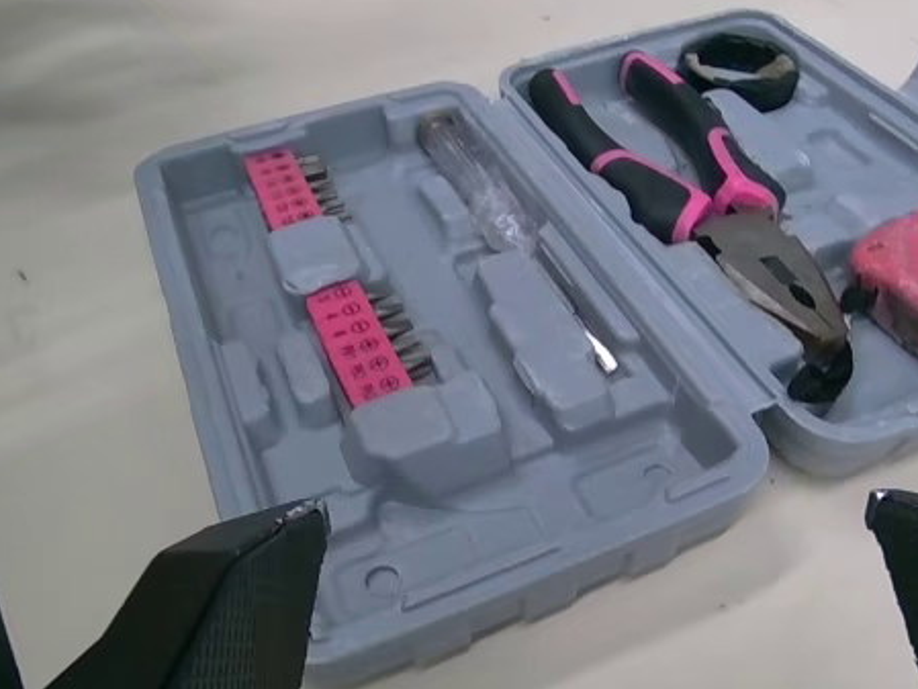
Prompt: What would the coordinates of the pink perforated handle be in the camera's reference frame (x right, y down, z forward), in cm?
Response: (-4.2, -2.4, 20.7)

